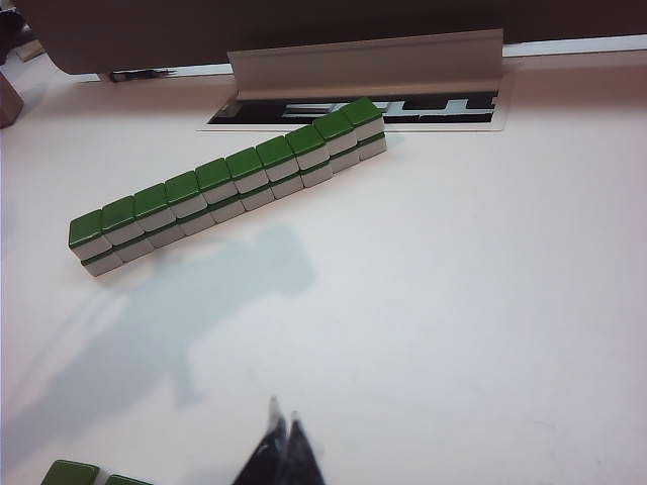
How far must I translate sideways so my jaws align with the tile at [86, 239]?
Left: 22.6 centimeters.
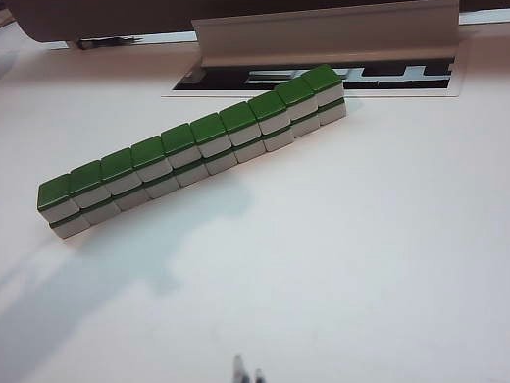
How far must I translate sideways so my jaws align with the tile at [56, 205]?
Left: 22.7 centimeters.
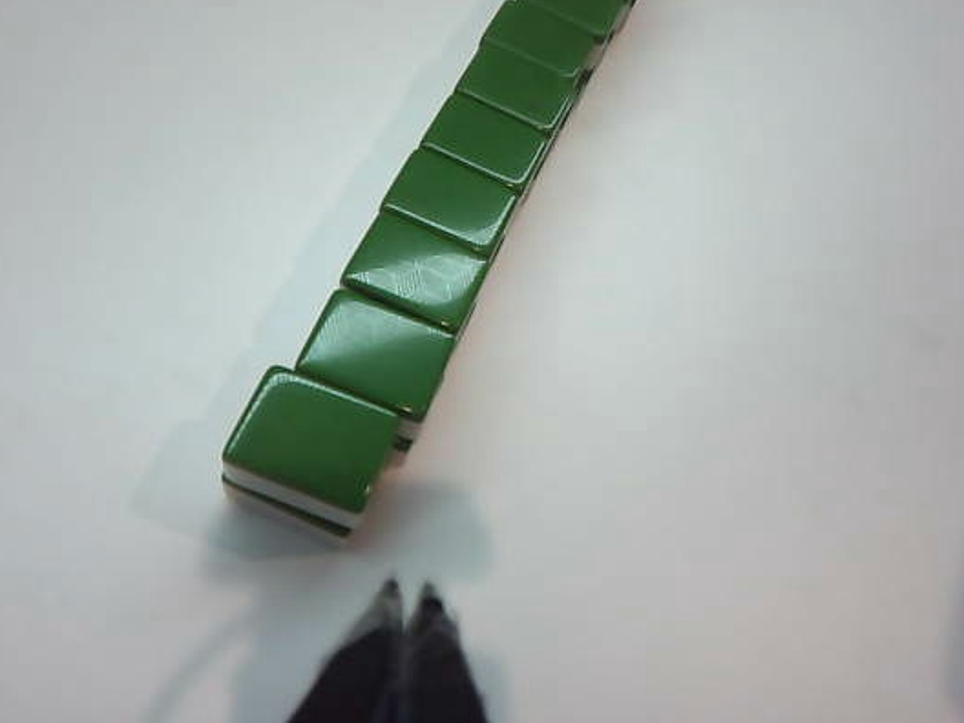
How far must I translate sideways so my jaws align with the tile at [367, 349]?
Left: 3.0 centimeters.
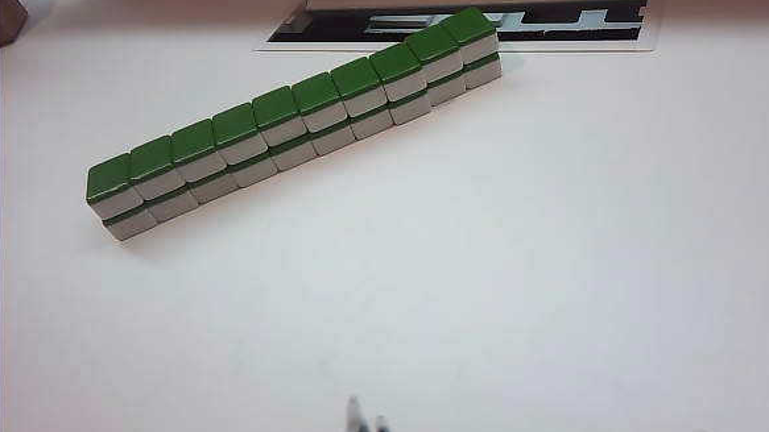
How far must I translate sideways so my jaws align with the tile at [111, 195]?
Left: 22.5 centimeters.
